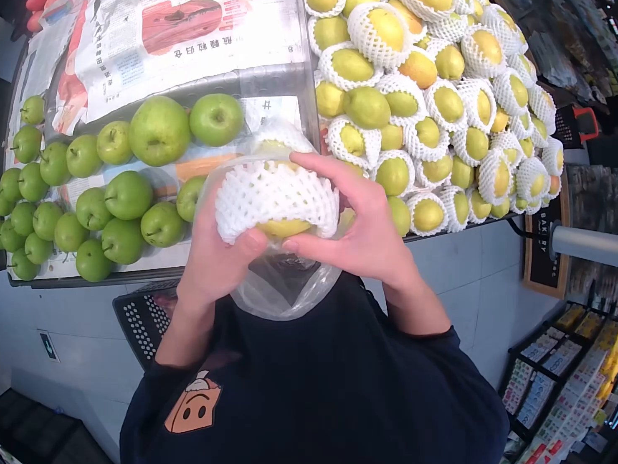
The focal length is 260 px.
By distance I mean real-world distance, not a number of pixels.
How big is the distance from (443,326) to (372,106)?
31.9 cm

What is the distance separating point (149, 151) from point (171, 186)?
0.310ft

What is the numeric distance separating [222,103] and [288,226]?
0.735ft

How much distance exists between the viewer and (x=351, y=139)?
363 mm

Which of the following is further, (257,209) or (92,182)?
(92,182)

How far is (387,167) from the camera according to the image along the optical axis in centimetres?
39.4

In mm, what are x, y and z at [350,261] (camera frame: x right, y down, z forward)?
(36, 25, 224)

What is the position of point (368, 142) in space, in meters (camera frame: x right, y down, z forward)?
(0.090, -0.130, 0.359)

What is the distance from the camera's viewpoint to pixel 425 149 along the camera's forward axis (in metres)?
0.373

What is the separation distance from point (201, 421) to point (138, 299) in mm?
1024

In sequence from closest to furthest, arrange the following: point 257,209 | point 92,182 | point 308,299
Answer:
point 257,209 < point 308,299 < point 92,182

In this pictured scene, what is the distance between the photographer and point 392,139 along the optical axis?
382 mm

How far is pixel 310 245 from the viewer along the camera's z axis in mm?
216

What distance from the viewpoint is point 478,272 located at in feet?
5.349

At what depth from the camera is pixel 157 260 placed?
1.329 feet

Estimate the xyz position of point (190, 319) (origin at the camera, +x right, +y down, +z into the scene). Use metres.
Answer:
(-0.123, 0.094, 0.242)

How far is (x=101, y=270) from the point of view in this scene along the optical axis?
1.107ft

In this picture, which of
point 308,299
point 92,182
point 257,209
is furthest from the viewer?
point 92,182

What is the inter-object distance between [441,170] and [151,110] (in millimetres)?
465

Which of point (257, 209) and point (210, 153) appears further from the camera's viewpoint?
point (210, 153)

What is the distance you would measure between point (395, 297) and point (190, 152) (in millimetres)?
365

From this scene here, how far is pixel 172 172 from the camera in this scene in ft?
1.237

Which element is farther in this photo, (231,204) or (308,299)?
(308,299)
